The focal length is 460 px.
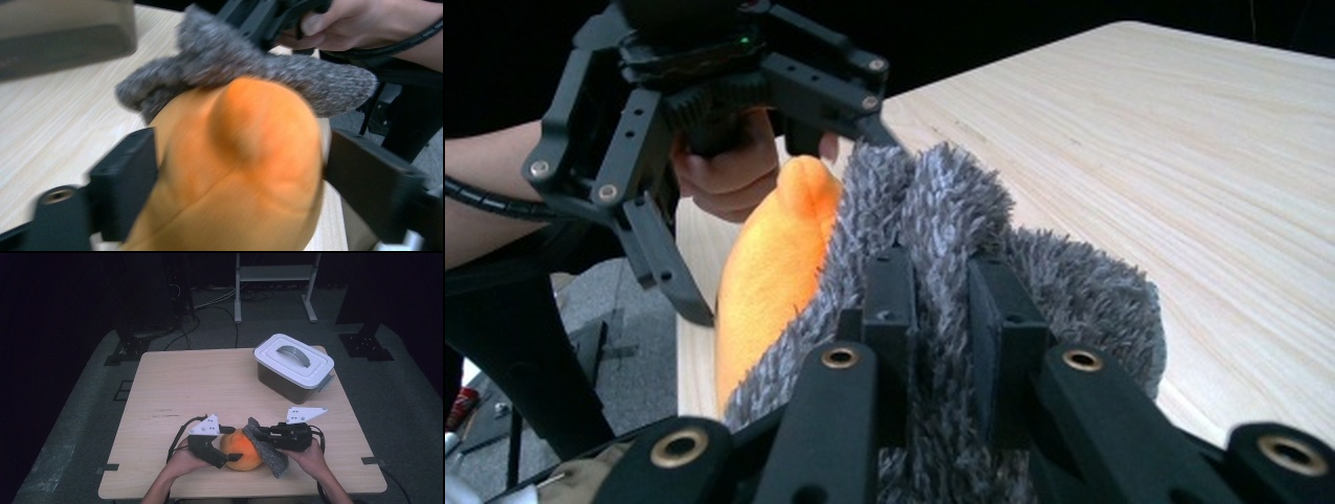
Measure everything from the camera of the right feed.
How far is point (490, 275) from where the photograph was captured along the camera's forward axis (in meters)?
0.325

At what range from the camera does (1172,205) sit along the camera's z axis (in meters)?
0.305

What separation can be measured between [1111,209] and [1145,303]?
0.231 meters

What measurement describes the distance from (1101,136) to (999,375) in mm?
372

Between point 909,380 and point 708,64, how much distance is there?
5.89 inches

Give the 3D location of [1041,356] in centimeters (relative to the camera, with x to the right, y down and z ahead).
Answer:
(2.4, 1.6, 7.2)

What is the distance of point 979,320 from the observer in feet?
0.270

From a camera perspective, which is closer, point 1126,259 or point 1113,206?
point 1126,259

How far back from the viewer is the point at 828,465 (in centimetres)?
4.9

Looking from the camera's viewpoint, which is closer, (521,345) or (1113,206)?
(1113,206)

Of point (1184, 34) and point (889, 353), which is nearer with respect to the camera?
point (889, 353)

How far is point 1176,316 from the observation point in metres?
0.238

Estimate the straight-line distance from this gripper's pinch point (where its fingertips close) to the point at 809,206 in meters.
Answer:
0.060

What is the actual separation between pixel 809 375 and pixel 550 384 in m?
0.477

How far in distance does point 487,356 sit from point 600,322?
44.58 inches

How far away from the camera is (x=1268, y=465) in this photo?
5.2 centimetres

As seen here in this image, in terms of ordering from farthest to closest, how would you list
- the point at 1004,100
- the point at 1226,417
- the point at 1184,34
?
the point at 1184,34 > the point at 1004,100 > the point at 1226,417

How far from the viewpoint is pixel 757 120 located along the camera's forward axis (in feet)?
0.728

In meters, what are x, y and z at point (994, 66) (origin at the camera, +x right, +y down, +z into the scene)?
(0.129, -0.230, 0.565)

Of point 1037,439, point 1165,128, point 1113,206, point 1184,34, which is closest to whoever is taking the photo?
point 1037,439

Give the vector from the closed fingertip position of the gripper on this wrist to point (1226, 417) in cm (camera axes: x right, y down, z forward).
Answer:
(13.6, 6.4, 8.2)

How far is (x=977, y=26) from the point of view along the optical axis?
0.771 metres

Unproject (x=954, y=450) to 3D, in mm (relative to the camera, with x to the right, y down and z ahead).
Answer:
(12, 36, 82)

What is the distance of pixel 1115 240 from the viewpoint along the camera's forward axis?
0.290m

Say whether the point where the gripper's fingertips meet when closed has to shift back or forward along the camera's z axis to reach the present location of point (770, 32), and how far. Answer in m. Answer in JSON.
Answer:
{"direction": "forward", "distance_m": 0.077}

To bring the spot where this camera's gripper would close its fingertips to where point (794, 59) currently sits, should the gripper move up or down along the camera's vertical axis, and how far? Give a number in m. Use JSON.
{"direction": "up", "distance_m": 0.090}

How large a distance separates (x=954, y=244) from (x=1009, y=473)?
1.75 inches
